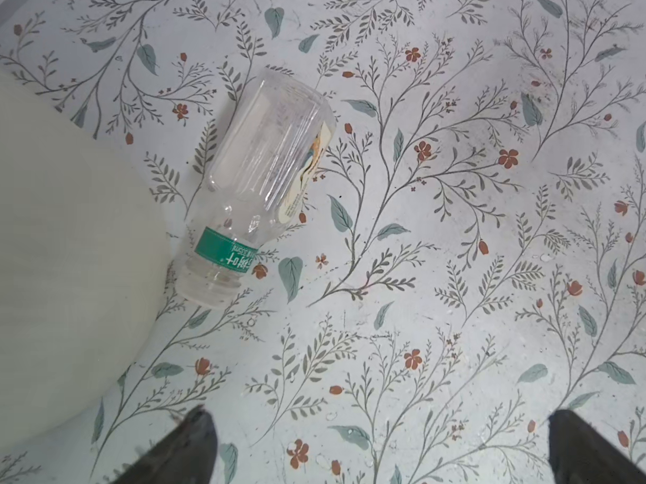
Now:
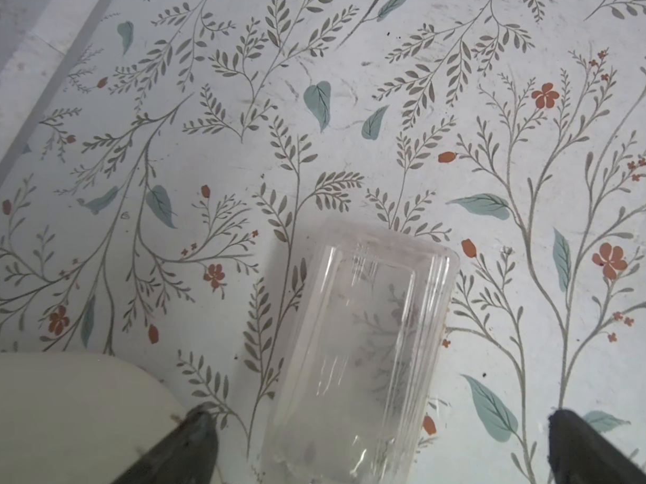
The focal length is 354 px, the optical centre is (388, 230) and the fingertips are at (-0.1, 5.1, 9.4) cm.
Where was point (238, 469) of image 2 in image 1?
[176, 226]
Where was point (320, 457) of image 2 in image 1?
[238, 186]
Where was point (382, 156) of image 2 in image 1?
[308, 64]
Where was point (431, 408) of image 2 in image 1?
[306, 209]
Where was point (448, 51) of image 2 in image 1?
[364, 12]
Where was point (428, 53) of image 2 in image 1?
[351, 10]
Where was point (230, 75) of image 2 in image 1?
out of view
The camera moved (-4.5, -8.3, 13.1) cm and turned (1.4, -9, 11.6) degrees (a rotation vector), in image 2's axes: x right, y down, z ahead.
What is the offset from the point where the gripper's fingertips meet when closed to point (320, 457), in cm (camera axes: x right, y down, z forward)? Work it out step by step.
Same point in image 1: (238, 186)
Lens distortion: small
Without the rotation = (238, 186) rotated by (-1.4, 9, -11.6) degrees = (295, 221)
Disparity in y = 221 − 457 = -236 px
Pixels from centre = 221 − 230 = -9 px
Depth = (focal length × move down − pixels from centre × move ahead) ÷ disparity = (354 × (-8.3) − (-9) × 13.1) ÷ (-236) = (-2938.2 − (-117.9)) ÷ (-236) = -2820.3 ÷ (-236) = 12.0 cm
Right of the camera ≈ -2.3 cm
Down from the camera ≈ 7.3 cm
From the fingertips = (right, down, depth) − fingertips = (-2.3, 7.3, 12.0) − (-0.1, 5.1, 9.4) = (-2.2, 2.2, 2.6) cm
Would the fingertips close on that exact spot? no
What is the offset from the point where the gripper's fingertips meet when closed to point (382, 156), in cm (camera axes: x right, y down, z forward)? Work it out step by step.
Same point in image 1: (308, 64)
Lens distortion: small, but non-square pixels can throw off triangulation
Estimated depth ≈ 20.8 cm
Right of the camera ≈ -0.4 cm
Down from the camera ≈ -4.1 cm
From the fingertips = (right, down, depth) − fingertips = (-0.4, -4.1, 20.8) − (-0.1, 5.1, 9.4) = (-0.3, -9.2, 11.4) cm
Would the fingertips close on that exact spot? no
